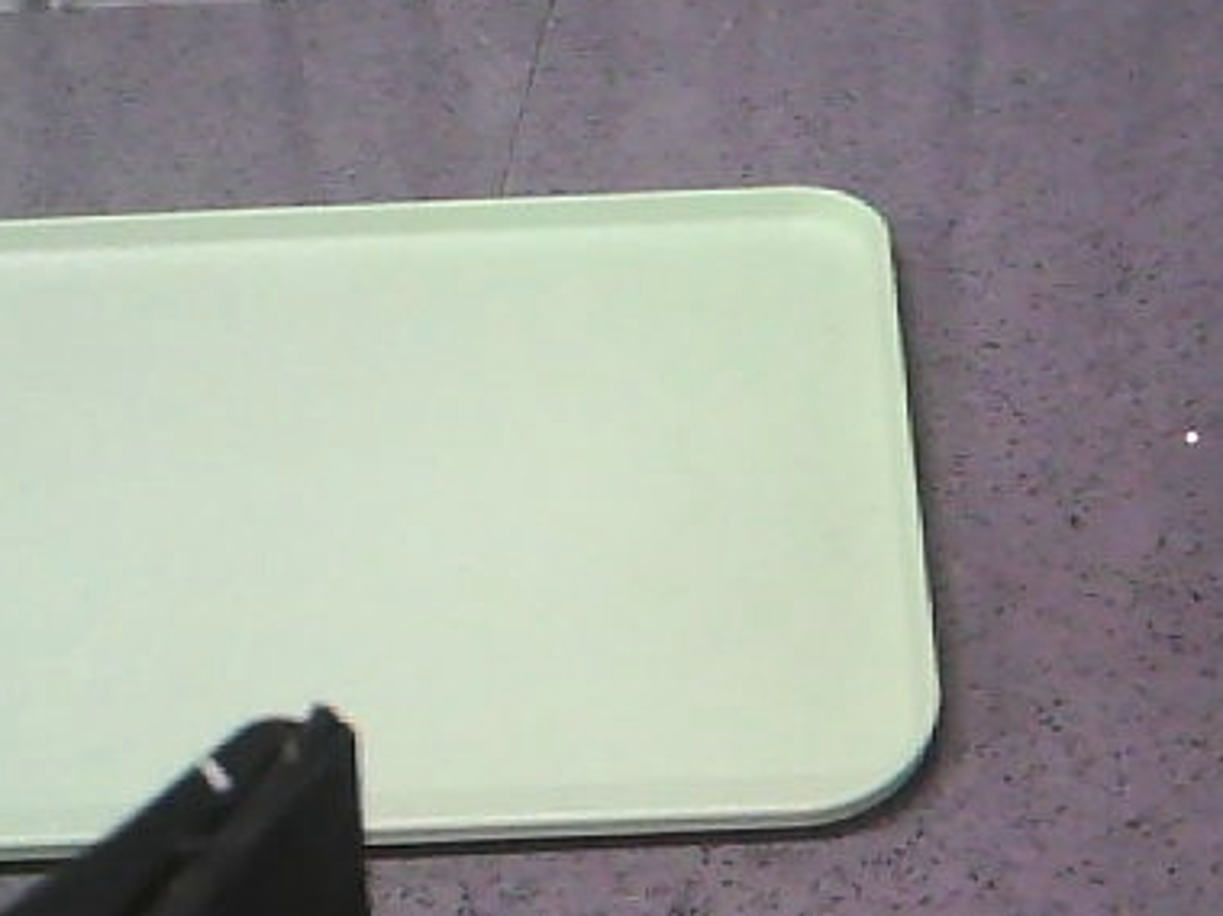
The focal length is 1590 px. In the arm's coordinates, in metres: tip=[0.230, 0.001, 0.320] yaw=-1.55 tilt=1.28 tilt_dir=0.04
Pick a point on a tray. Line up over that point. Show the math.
Tray: pixel (530, 485)
Going straight down, the gripper lands: below the image
Offset right in the image ≈ -0.094 m
Offset up in the image ≈ 0.275 m
Image right, in the arm's axes = (cos(yaw), sin(yaw)) = (cos(-1.55), sin(-1.55)) = (0.021, -1.000)
Image up, in the arm's axes = (-sin(yaw), cos(yaw)) = (1.000, 0.021)
Move = offset right · image right + offset up · image up = -0.094 · (0.021, -1.000) + 0.275 · (1.000, 0.021) = (0.273, 0.100) m
Goal = tip + move = (0.230, 0.001) + (0.273, 0.100) = (0.503, 0.101) m
Length of the move = √(0.273² + 0.100²) = 0.291 m
Lined up before the move (within 0.02 m)? 0.291 ≥ 0.02, so no
